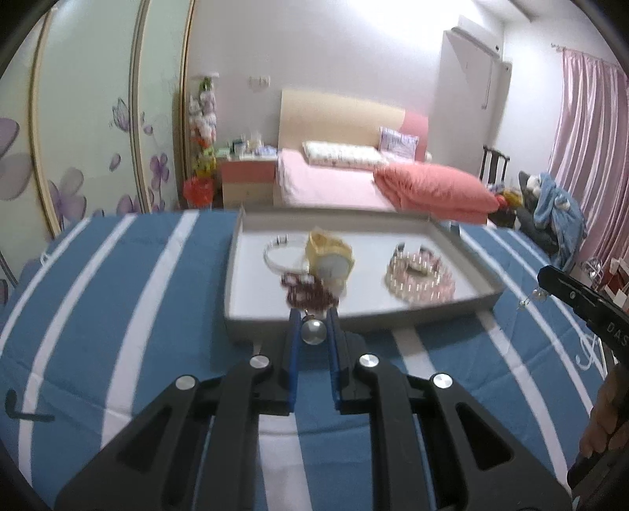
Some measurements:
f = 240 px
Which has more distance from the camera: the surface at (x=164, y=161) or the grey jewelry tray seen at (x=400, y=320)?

surface at (x=164, y=161)

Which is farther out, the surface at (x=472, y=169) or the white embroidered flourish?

can't see any white embroidered flourish

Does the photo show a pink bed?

yes

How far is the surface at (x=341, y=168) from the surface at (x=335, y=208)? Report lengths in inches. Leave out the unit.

57.6

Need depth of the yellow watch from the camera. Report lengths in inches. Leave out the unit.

9.6

